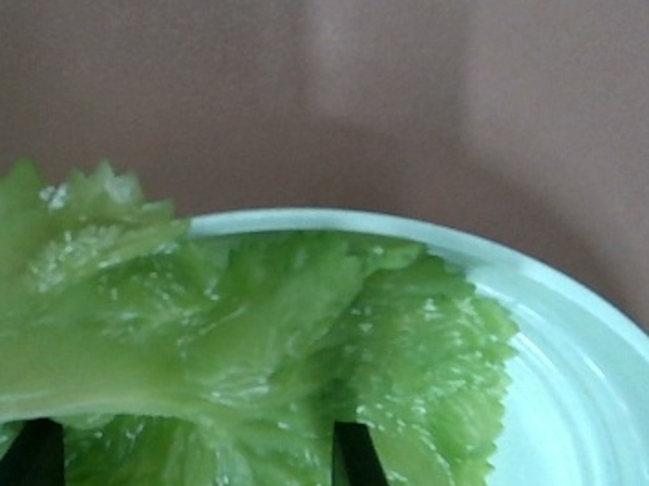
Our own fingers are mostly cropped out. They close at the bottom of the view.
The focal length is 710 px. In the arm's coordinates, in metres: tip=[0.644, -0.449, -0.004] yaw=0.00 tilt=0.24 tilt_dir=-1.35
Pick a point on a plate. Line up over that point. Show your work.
Plate: pixel (611, 455)
Spot straight below the gripper: (193, 480)
Gap right in the image ≈ 0.095 m
Gap up in the image ≈ 0.008 m
Image right, in the arm's axes = (cos(yaw), sin(yaw)) = (cos(0.00), sin(0.00)) = (1.000, 0.000)
Image up, in the arm's axes = (-sin(yaw), cos(yaw)) = (0.000, 1.000)
Move = gap right × image right + gap up × image up = 0.095 × (1.000, 0.000) + 0.008 × (0.000, 1.000) = (0.095, 0.008) m
New position = tip + move = (0.644, -0.449) + (0.095, 0.008) = (0.739, -0.441) m
Length of the move = √(0.095² + 0.008²) = 0.095 m
Lined up before the move (within 0.02 m)? 0.095 ≥ 0.02, so no
